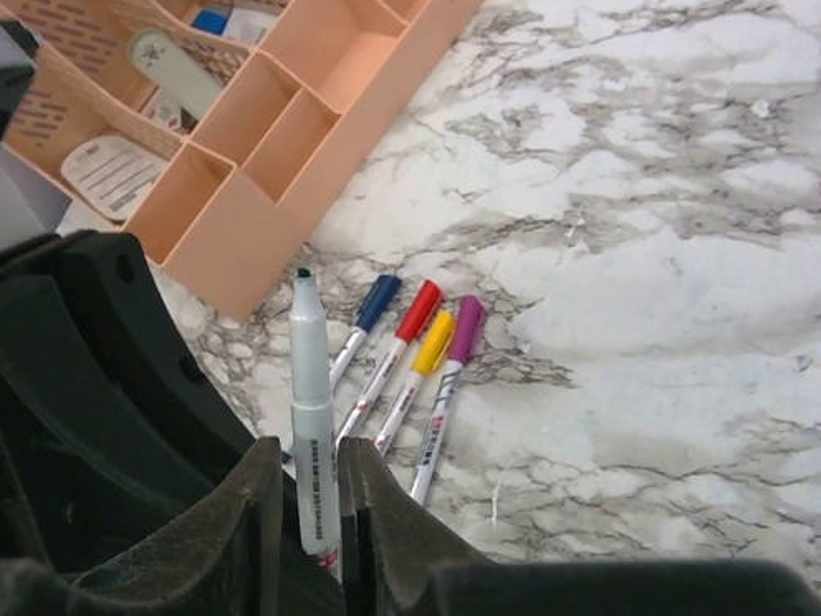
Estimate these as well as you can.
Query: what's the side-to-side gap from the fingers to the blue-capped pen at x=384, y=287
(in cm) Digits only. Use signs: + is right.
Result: +3.8
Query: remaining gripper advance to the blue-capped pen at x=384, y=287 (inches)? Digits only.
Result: 9.0
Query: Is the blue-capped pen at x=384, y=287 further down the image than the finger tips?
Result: no
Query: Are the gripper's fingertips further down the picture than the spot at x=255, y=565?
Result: no
